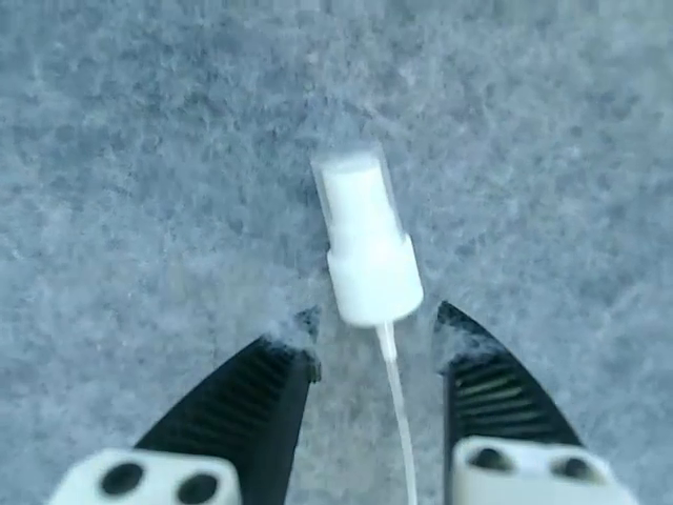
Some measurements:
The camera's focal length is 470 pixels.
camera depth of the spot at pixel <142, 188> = 13 centimetres
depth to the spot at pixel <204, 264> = 14 centimetres
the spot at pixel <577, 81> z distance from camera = 11 centimetres
